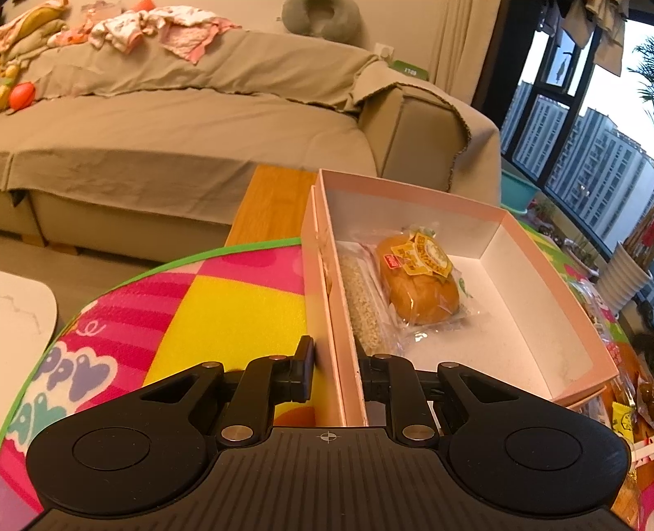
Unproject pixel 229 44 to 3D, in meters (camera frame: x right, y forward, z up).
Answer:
(-0.393, 0.954, 0.896)

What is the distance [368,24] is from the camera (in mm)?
1195

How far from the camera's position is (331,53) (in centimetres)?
102.1

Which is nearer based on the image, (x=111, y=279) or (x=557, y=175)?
(x=111, y=279)

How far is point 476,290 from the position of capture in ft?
0.83

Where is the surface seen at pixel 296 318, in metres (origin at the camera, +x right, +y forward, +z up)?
(-0.020, 0.197, -0.035)

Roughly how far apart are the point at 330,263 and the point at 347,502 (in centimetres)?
11.9

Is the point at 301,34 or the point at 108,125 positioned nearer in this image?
the point at 108,125

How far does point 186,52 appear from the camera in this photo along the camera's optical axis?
3.101 ft

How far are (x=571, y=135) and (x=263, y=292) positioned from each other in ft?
10.77

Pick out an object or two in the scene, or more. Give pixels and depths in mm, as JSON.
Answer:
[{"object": "wrapped bun", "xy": [417, 282], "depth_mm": 206}, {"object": "pink box", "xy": [544, 286], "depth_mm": 210}]

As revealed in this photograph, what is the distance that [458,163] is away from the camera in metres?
0.62

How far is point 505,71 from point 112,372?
1438mm

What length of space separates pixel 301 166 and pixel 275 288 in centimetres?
46.9

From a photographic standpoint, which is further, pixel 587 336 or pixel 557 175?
pixel 557 175

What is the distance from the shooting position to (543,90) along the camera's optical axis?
2183mm

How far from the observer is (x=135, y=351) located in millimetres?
148

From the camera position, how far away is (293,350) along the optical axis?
17.9 cm
